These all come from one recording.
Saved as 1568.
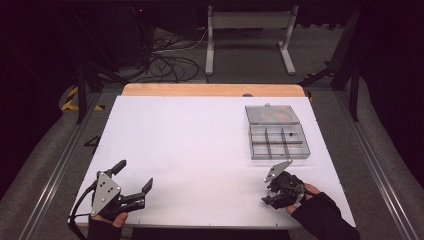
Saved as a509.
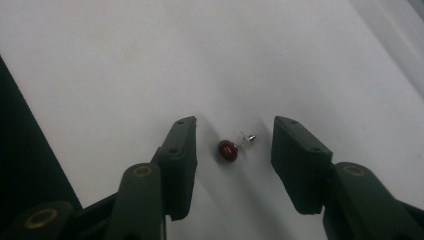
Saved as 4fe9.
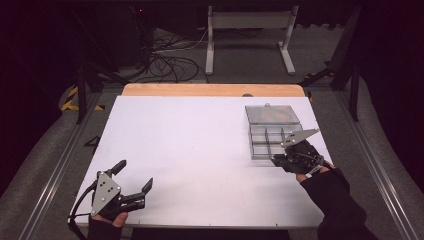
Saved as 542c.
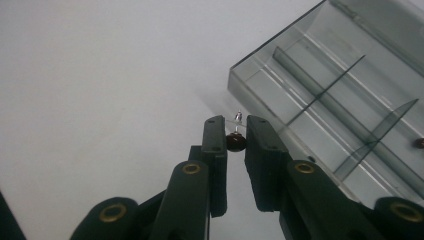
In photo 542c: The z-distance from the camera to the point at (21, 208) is 6.8 inches.
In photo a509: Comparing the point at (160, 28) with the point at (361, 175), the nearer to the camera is the point at (361, 175).
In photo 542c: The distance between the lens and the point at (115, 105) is 8.0 inches.
